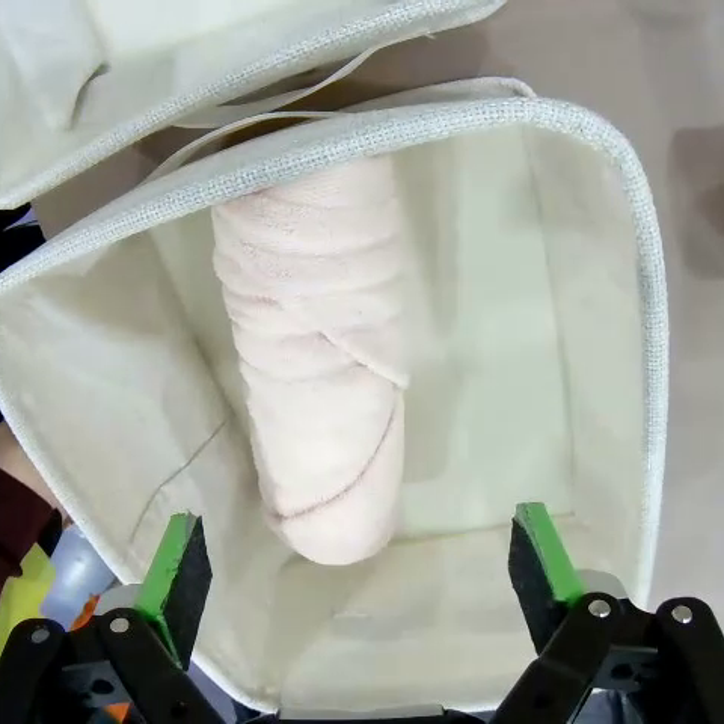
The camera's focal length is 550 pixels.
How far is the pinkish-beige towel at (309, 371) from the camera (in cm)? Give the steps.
Physical size ≈ 7.5 cm
Edges: (244, 385), (408, 351)
Size in the image = √((408 − 244)² + (385 − 351)²) = 167 px
Distance = focal length × physical size ÷ size in the image = 550 × 7.5 ÷ 167 = 24.7 cm
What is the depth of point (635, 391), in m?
0.153
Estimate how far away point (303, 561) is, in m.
0.368
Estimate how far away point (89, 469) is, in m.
0.204
